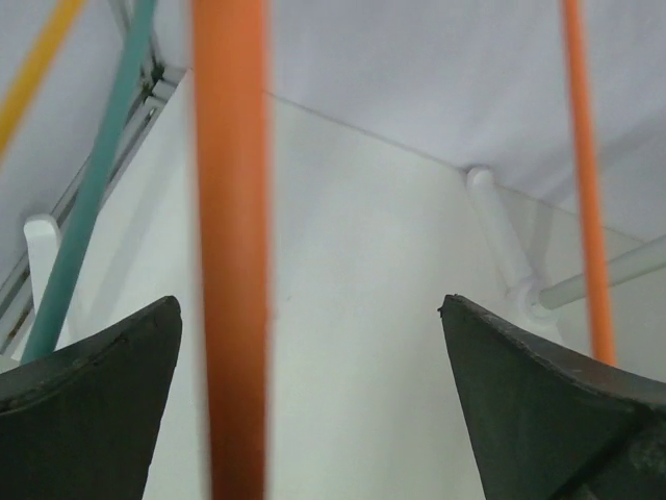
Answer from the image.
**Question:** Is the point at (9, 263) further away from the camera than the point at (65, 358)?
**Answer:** yes

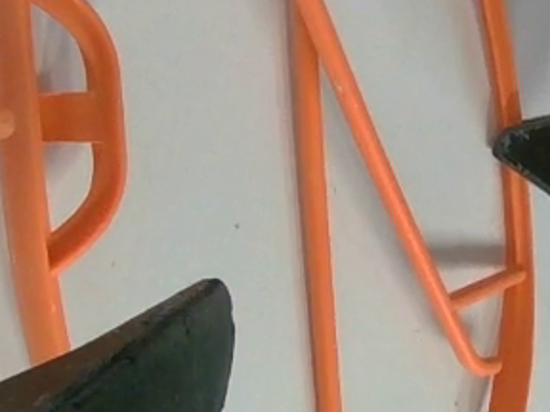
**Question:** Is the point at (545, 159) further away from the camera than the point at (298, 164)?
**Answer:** yes

